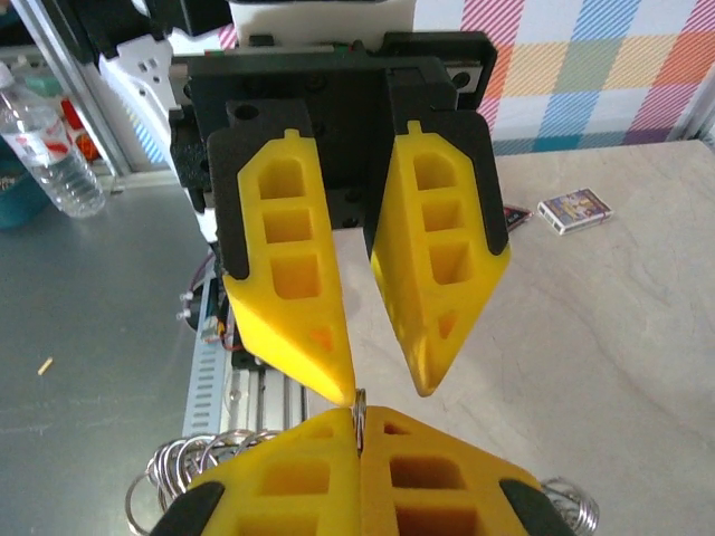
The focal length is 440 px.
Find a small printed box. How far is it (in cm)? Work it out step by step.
Pixel: (574, 211)
Endpoints: (546, 219), (604, 202)
Size in the image = sqrt((604 - 546)^2 + (219 - 202)^2) = 60 px
True size ≈ 9.3 cm
Distance = focal length * true size / size in the image = 440 * 9.3 / 60 = 68.2 cm
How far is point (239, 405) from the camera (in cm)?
49.0
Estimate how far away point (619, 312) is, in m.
0.55
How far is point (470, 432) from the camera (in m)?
0.47
